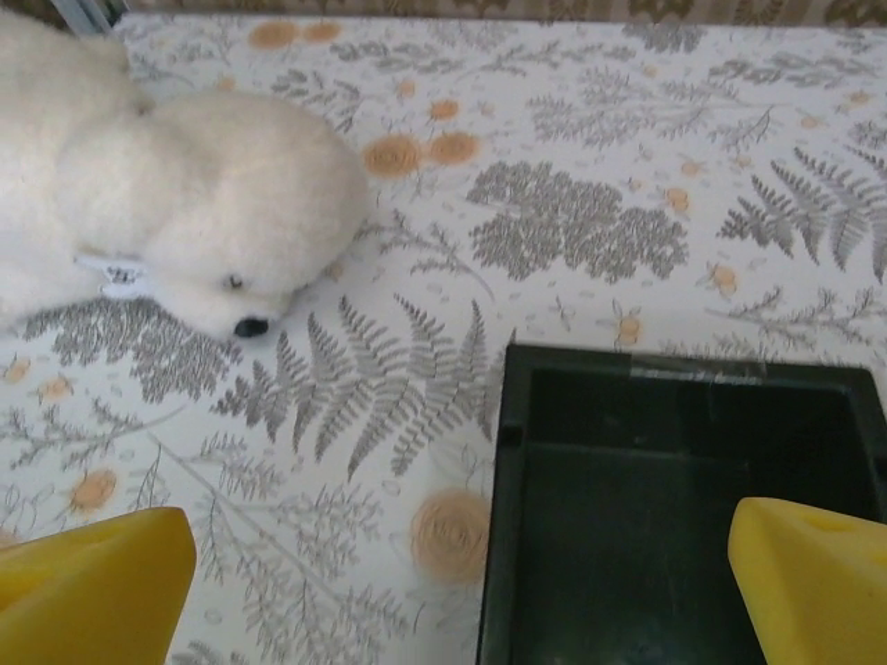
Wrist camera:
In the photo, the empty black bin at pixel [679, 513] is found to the right of the gripper.
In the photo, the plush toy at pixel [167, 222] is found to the left of the gripper.
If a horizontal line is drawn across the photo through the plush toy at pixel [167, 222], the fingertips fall below it.
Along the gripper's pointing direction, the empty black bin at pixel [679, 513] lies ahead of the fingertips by 103 mm.
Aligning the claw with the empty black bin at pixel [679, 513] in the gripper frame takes 96 mm to the right and 97 mm down.
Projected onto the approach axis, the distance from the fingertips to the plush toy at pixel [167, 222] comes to 143 mm.
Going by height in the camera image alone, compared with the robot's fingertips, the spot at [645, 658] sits lower.
